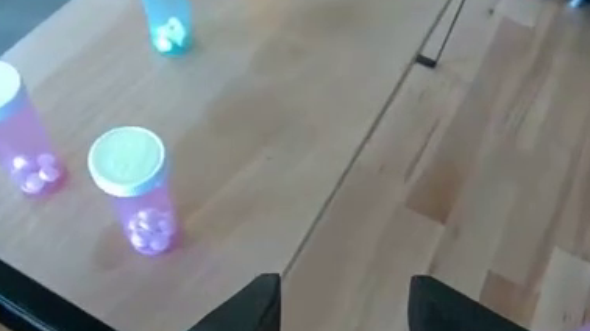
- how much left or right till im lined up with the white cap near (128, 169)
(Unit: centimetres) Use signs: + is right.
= -7
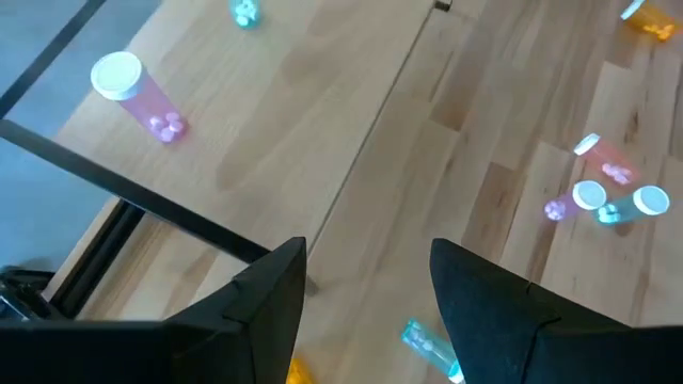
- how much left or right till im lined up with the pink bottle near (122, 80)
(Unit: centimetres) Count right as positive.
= -12
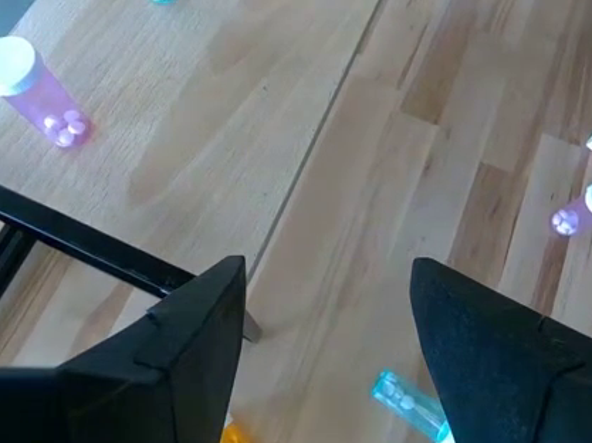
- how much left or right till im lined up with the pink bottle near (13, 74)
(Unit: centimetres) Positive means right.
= -13
